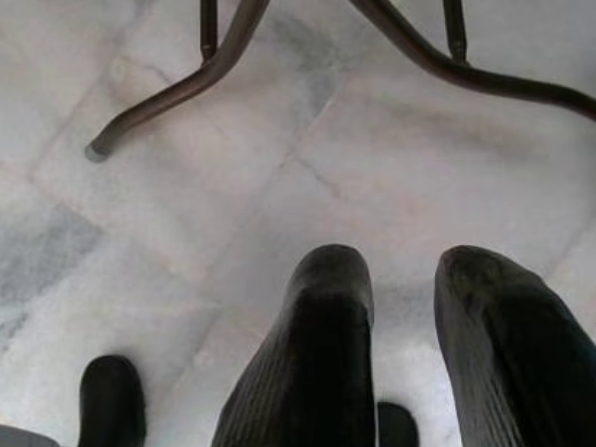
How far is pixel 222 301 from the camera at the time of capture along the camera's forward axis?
686mm

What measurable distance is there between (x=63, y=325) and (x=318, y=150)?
369mm

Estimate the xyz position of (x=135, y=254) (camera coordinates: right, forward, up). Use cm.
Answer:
(-19.5, 71.5, -3.8)

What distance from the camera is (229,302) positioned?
68.4 centimetres

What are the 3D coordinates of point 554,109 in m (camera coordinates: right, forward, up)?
(0.301, 0.680, 0.133)

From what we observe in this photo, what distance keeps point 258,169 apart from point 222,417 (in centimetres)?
65.5

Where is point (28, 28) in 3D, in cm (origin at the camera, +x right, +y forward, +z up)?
(-37.0, 81.9, 26.8)

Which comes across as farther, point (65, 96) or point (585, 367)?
point (65, 96)

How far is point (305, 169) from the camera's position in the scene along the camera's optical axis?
707 mm

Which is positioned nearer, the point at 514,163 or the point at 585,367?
the point at 585,367

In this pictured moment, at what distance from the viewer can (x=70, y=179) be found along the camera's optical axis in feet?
2.46

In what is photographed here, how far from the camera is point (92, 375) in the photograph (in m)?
0.68

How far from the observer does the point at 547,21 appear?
70.4 cm

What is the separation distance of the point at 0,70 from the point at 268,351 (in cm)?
87.1

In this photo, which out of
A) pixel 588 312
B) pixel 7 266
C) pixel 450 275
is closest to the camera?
pixel 450 275

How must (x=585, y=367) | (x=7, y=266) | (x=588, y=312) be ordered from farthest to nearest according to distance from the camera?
(x=7, y=266) → (x=588, y=312) → (x=585, y=367)

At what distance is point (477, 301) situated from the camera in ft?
0.25

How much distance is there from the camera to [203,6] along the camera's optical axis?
0.61 m

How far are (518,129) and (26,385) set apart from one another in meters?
0.65

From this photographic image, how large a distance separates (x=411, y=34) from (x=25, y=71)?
0.55m

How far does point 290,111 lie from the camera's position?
0.72 metres

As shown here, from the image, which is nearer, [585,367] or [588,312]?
[585,367]

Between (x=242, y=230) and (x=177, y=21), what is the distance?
0.978ft
